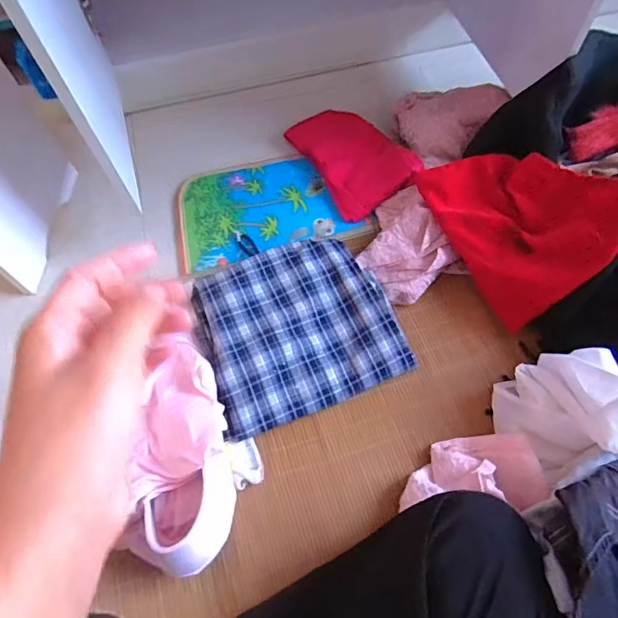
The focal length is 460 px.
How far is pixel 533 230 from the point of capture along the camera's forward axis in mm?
652

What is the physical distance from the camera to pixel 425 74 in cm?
95.5

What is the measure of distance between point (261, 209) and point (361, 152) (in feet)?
0.647

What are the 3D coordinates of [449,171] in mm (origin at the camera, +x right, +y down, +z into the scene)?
(217, -213, 713)

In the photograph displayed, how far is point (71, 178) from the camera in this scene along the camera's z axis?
81.7 cm

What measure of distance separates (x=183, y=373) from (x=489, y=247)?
18.03 inches

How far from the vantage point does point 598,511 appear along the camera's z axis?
421 mm

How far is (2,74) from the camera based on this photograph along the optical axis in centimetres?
65.5

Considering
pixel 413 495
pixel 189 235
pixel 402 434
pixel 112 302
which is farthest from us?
pixel 189 235

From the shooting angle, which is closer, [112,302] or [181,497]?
[112,302]

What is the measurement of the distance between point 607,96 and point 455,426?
0.731m

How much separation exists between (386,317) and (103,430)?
0.517 meters

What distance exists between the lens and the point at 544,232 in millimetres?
638

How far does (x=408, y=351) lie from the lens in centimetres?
63.4

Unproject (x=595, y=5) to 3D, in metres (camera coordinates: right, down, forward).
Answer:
(0.364, -0.385, 0.585)

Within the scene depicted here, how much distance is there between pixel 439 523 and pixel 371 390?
22.8 cm

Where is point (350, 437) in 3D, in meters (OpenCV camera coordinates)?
(0.055, 0.170, 0.612)

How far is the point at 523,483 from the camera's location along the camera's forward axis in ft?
1.795

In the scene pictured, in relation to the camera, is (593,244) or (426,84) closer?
(593,244)

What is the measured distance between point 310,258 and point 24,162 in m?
0.466

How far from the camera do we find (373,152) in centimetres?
78.0

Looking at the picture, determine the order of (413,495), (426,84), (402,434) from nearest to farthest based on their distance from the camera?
(413,495) → (402,434) → (426,84)

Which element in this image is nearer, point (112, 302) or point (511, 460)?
point (112, 302)
